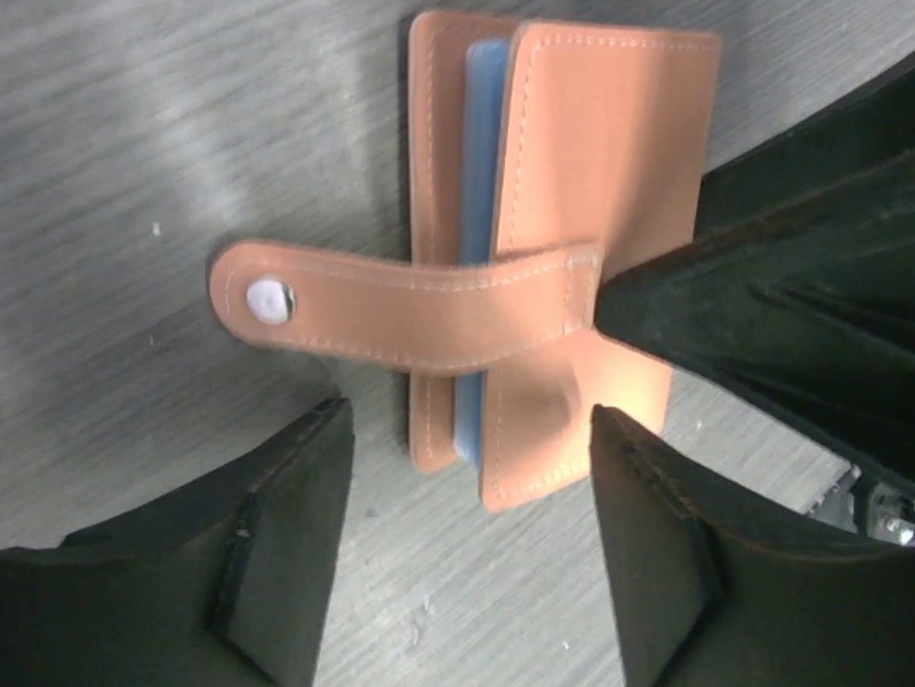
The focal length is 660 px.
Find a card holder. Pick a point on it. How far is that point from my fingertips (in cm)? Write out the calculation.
Where the fingertips would meet: pixel (466, 417), depth: about 14.9 cm
Card holder: pixel (608, 104), depth: about 12.8 cm
Forward = object depth - fingertip depth = 12.8 - 14.9 = -2.1 cm
Right of the fingertips: about 2.8 cm
Down from the fingertips: about -6.3 cm
Total distance = sqrt(forward^2 + right^2 + down^2) = sqrt((-2.1)^2 + 2.8^2 + (-6.3)^2) = 7.2 cm
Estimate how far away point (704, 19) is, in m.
0.18
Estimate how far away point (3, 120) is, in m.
0.10
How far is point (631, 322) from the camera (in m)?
0.14
